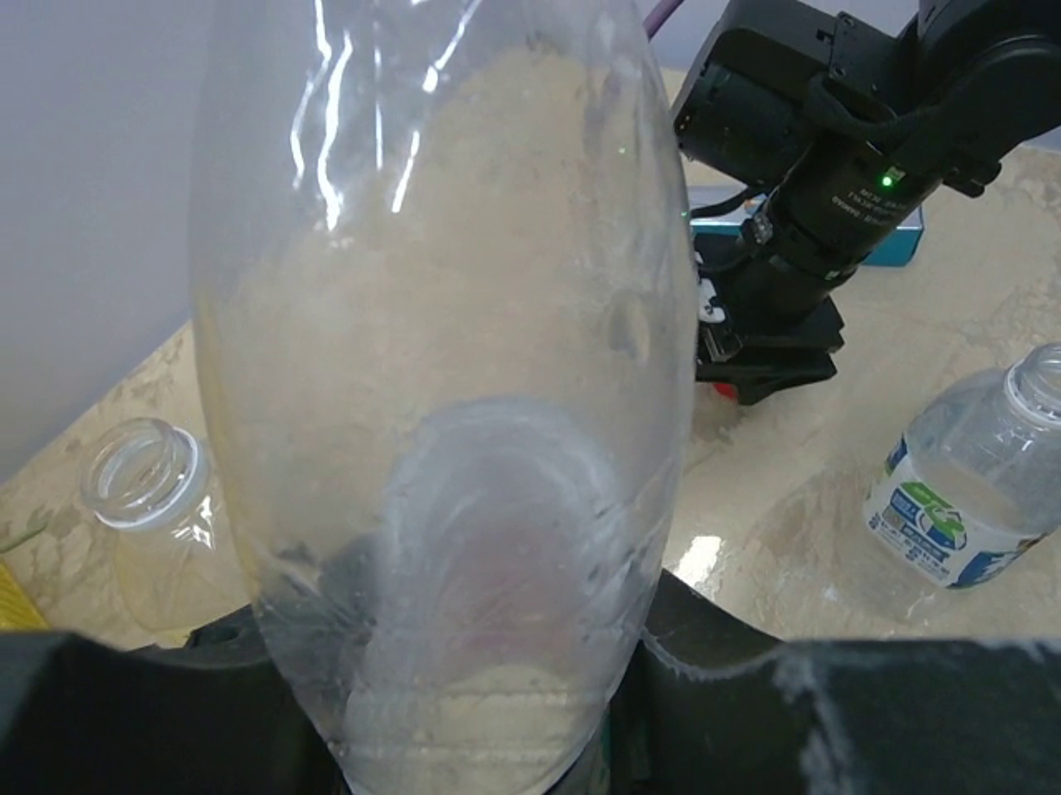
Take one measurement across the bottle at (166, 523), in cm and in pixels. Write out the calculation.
Physical size ≈ 4.0 cm
Edge pixels: (115, 545), (221, 501)
Size in pixels = √((221 − 115)² + (545 − 501)²) = 115 px
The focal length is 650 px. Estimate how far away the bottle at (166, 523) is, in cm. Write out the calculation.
Distance = focal length × physical size / size in pixels = 650 × 4.0 / 115 = 22.6 cm
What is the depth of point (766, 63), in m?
0.258
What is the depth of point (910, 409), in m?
0.431
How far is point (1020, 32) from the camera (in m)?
0.210
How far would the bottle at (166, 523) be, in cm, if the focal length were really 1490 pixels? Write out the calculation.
Distance = focal length × physical size / size in pixels = 1490 × 4.0 / 115 = 51.8 cm
